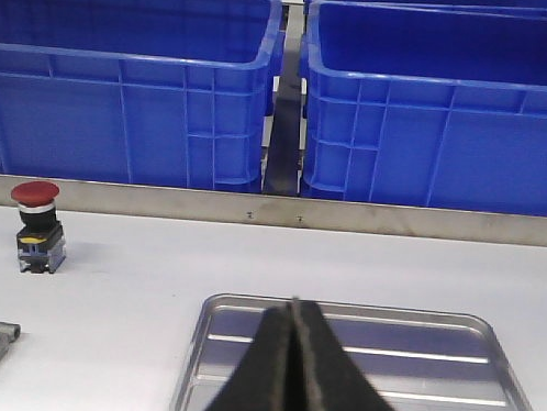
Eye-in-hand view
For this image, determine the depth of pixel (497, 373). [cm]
Depth: 40.2 centimetres.
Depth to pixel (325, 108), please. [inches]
21.6 inches, roughly.
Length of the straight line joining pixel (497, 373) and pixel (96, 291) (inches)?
My estimate is 13.0 inches.
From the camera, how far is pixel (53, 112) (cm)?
Somewhere near 56.9 centimetres.
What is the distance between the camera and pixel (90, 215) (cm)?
60.5 centimetres, roughly.
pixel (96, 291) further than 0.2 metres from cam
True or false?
True.
